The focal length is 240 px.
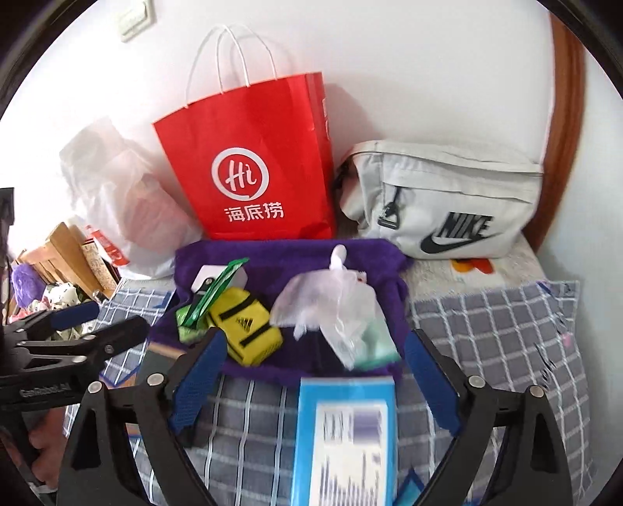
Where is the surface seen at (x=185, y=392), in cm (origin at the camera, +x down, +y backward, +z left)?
(4.6, -6.8, 4.7)

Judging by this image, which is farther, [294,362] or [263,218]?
[263,218]

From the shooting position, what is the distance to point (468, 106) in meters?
0.29

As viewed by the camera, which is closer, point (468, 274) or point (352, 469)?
point (352, 469)

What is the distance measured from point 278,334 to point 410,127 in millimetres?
384

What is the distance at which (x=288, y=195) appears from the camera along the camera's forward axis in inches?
12.74

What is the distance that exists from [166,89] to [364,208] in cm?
42.6

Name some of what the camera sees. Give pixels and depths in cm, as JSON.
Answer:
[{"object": "red paper bag", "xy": [257, 164], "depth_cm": 28.9}, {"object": "glove", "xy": [327, 304], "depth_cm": 27.9}, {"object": "purple towel", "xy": [280, 257], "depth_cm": 38.3}, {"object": "grey Nike bag", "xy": [444, 202], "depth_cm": 28.8}, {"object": "blue box", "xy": [345, 440], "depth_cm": 16.5}]

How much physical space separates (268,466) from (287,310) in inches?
7.74

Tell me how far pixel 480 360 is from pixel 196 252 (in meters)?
0.47

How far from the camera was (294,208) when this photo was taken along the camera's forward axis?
339mm

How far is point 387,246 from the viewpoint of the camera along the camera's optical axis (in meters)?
0.34

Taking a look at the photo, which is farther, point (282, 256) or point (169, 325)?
point (282, 256)

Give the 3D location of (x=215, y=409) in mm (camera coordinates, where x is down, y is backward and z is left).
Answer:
(182, -242, 127)

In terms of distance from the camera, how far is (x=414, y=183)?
0.29m

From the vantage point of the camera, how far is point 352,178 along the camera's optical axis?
0.36m

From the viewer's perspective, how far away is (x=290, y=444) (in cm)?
21.1

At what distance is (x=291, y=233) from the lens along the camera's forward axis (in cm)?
37.4
